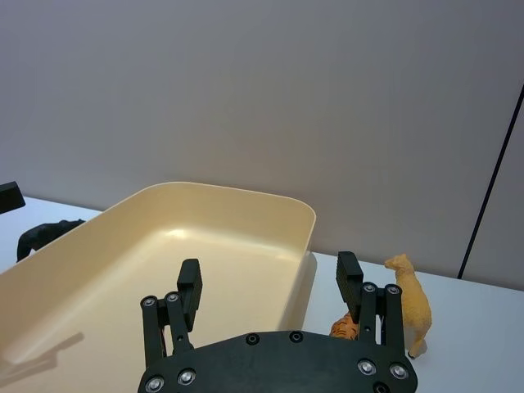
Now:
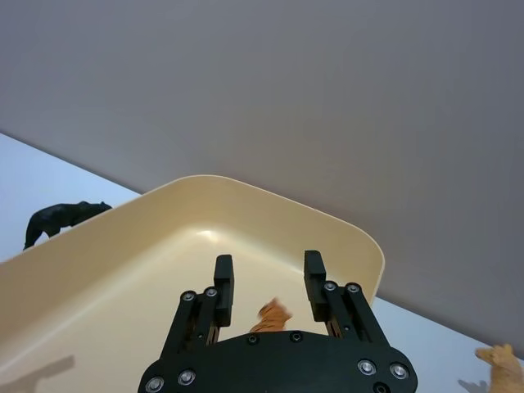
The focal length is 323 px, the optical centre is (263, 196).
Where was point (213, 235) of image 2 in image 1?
[181, 233]
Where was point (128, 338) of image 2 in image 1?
[123, 315]
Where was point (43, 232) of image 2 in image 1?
[32, 249]
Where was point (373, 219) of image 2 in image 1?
[303, 191]
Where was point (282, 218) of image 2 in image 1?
[233, 205]
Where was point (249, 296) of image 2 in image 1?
[217, 270]
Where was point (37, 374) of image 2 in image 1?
[53, 353]
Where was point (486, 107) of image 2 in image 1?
[358, 95]
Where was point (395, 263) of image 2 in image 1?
[326, 223]
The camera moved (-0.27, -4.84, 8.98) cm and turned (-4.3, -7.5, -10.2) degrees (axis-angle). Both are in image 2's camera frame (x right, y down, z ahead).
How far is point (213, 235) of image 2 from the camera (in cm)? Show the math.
Same point in image 1: (181, 233)
Lens distortion: small
Without the rotation = (181, 233) rotated by (4.3, 7.5, 10.2) degrees = (222, 197)
Disparity in y = 197 − 235 = -38 px
Pixels from centre = 197 − 196 = 1 px
Depth = (focal length × move down − pixels from centre × move ahead) ÷ disparity = (323 × (-4.84) − 1 × 8.98) ÷ (-38) = (-1563.32 − 8.98) ÷ (-38) = -1572.3 ÷ (-38) = 41.4 cm
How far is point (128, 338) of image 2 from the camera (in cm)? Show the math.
Same point in image 1: (123, 315)
Lens distortion: small
Without the rotation = (123, 315) rotated by (4.3, 7.5, 10.2) degrees = (158, 262)
Disparity in y = 262 − 338 = -76 px
Pixels from centre = 262 − 196 = 66 px
Depth = (focal length × move down − pixels from centre × move ahead) ÷ disparity = (323 × (-4.84) − 66 × 8.98) ÷ (-76) = (-1563.32 − 592.68) ÷ (-76) = -2156 ÷ (-76) = 28.4 cm
